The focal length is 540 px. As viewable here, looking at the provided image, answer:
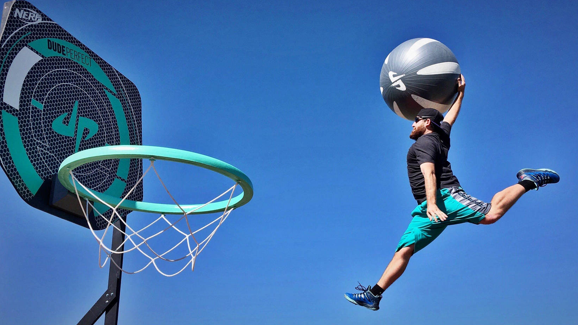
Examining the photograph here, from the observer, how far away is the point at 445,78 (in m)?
6.09

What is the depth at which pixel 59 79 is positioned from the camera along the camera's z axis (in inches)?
262

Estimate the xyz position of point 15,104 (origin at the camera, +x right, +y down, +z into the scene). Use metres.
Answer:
(-3.04, -0.65, 5.89)

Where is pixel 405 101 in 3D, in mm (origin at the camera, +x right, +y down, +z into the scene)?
(1338, -701, 6222)

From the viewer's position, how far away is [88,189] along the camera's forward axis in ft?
20.5

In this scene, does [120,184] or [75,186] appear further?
[120,184]

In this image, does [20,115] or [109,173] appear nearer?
[20,115]

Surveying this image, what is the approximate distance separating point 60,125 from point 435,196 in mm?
4478

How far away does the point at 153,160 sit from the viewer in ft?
18.3

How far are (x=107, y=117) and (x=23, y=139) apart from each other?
5.40 feet

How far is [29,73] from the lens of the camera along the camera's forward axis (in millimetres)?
6130

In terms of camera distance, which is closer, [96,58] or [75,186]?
[75,186]

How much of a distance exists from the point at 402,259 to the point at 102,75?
4.90 metres

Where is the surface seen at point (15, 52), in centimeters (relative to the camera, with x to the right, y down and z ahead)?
(-307, -124, 596)

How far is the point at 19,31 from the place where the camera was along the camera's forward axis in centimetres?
607

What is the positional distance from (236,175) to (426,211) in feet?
6.83

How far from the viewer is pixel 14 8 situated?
6036 mm

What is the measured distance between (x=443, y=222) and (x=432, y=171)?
571 mm

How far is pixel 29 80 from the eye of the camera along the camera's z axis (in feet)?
20.1

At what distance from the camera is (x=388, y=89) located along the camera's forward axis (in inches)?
250

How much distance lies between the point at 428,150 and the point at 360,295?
5.33 feet
